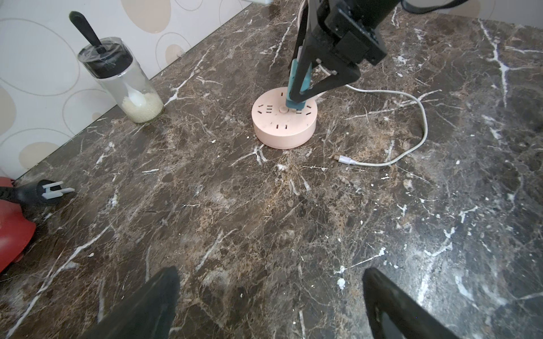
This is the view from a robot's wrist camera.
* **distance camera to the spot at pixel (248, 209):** 24.7 centimeters
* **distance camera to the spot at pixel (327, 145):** 28.5 centimeters
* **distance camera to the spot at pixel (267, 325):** 18.6 centimeters
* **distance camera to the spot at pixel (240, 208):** 24.9 centimeters
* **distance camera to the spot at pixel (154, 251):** 23.1 centimeters
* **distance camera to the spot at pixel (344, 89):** 34.3 centimeters
